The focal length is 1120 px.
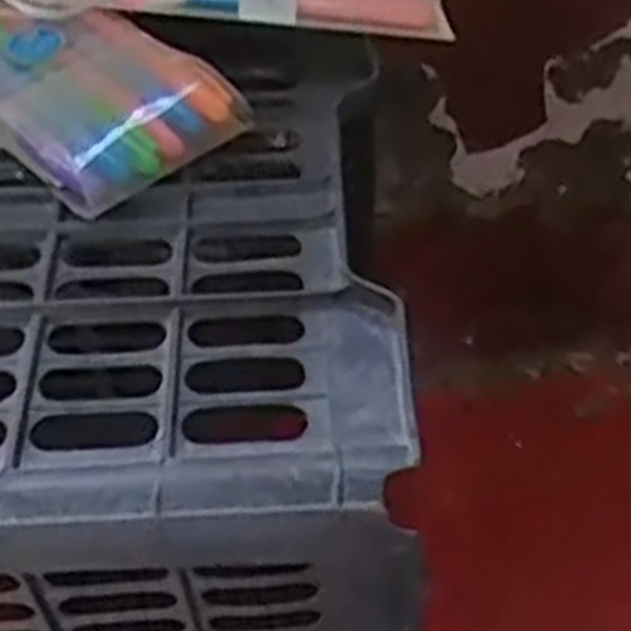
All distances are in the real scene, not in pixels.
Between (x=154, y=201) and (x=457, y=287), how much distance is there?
1.697 feet

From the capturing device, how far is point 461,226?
35.83 inches

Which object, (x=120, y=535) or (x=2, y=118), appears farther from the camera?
(x=2, y=118)

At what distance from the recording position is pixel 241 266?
0.46 m

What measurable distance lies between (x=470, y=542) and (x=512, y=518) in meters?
0.05

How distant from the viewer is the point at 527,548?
0.89 metres

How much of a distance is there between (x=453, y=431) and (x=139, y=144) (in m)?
0.56

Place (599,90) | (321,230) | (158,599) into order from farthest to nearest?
(599,90), (321,230), (158,599)

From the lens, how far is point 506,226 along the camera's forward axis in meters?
0.93

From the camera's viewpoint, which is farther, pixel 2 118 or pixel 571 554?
pixel 571 554

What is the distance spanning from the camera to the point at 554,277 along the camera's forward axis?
38.28 inches

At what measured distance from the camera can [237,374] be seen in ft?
1.38

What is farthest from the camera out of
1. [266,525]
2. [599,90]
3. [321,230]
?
[599,90]

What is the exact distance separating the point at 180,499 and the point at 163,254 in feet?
0.43

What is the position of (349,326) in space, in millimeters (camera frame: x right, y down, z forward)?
(13, 4, 431)

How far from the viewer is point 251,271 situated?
45.6 centimetres

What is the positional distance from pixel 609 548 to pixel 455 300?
252 millimetres

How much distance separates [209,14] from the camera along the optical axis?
0.54 meters

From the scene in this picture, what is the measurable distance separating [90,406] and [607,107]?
0.56 metres

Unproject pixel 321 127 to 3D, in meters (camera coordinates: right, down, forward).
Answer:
(0.003, -0.084, 0.511)

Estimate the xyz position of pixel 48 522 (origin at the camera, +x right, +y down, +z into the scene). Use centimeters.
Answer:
(-8.6, 6.7, 36.5)

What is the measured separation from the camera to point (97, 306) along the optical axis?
0.45 m

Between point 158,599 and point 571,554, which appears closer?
point 158,599
